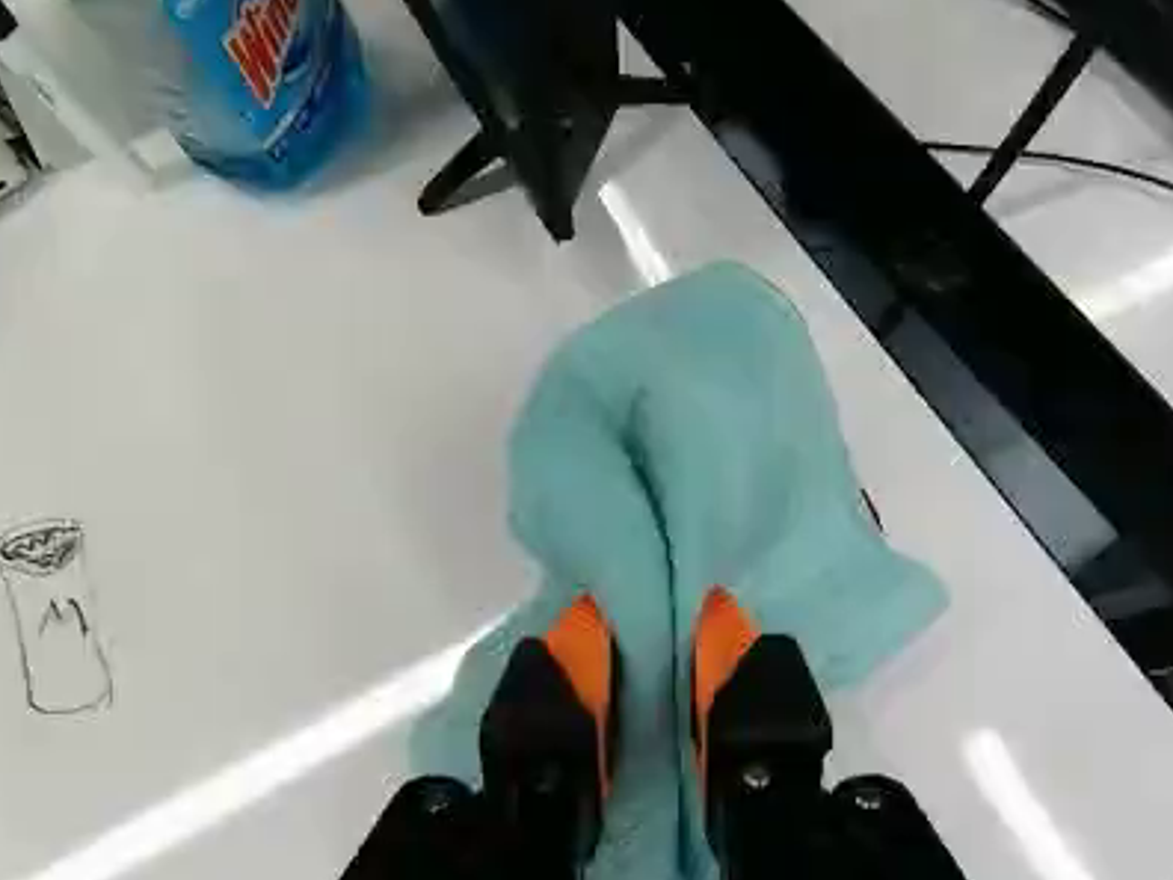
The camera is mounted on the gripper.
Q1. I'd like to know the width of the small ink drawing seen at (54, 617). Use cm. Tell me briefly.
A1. About 3.3cm.

